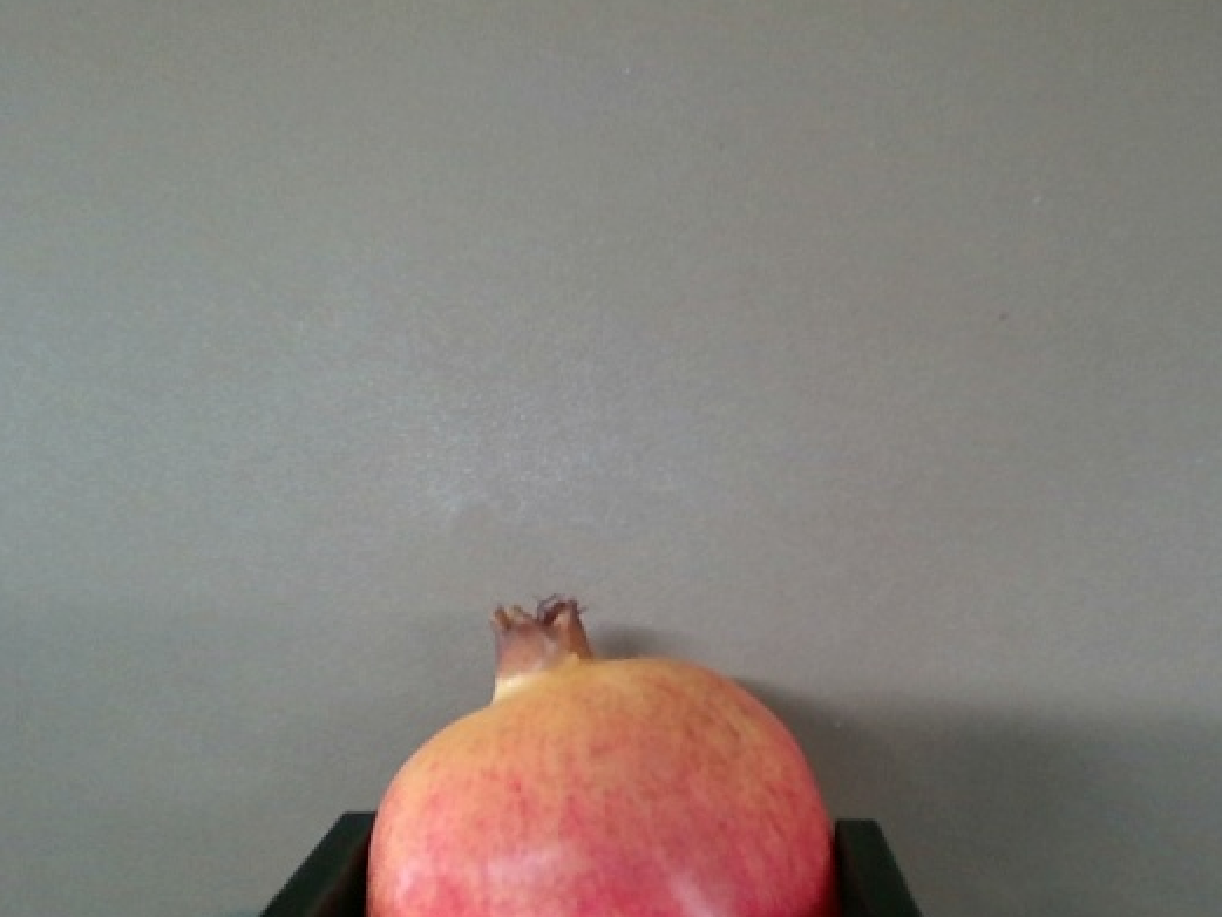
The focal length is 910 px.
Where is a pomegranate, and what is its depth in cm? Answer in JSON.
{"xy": [606, 887], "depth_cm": 11.2}
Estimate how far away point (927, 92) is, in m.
0.194
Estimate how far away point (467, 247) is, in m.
0.199
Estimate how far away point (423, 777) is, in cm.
13.1
